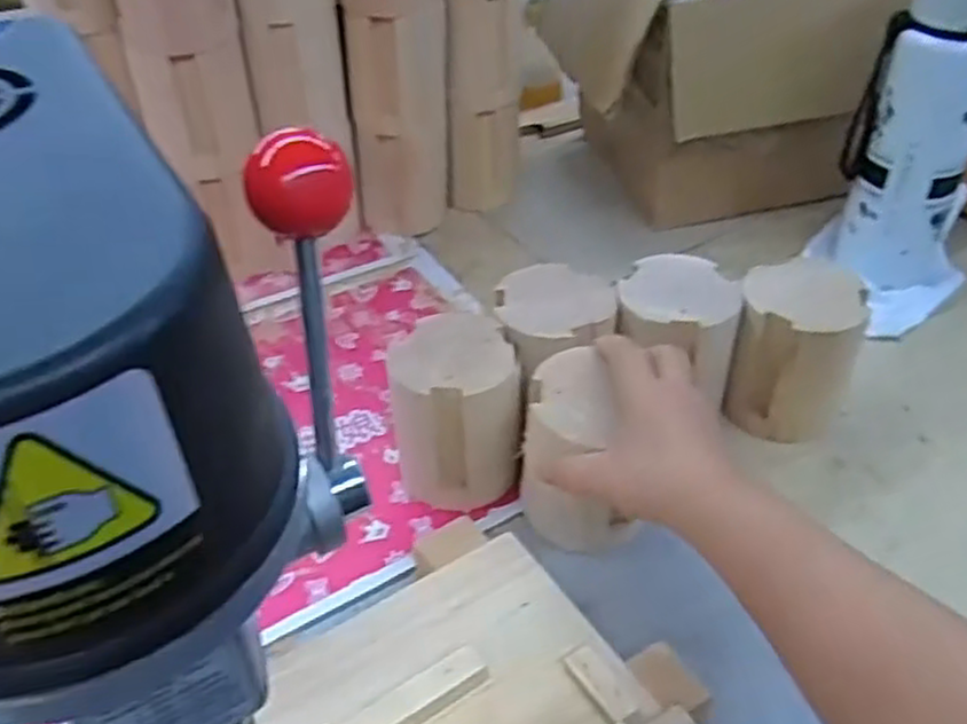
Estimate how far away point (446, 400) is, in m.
0.51
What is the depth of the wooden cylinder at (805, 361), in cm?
56.9
